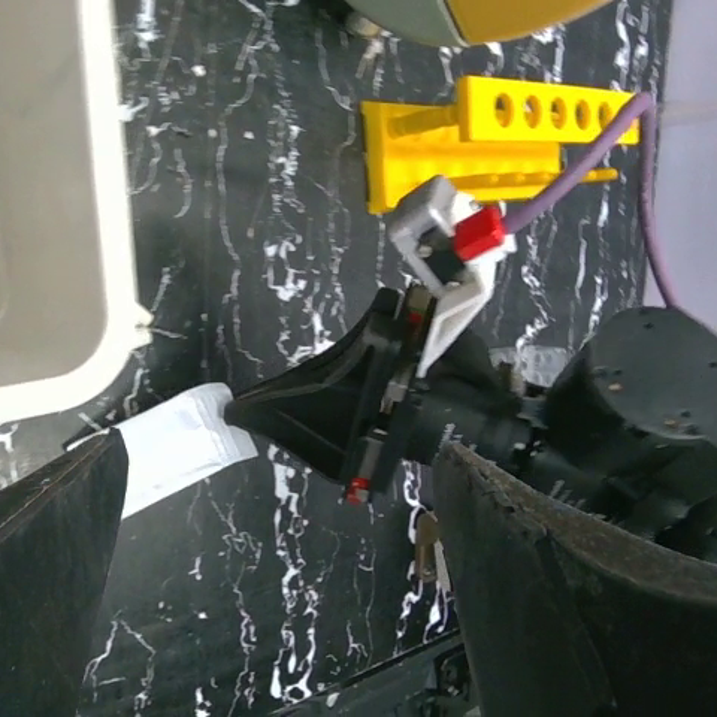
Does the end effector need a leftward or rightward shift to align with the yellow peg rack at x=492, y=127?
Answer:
Right
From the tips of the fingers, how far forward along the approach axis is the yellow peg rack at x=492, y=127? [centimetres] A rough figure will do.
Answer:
Approx. 30 centimetres
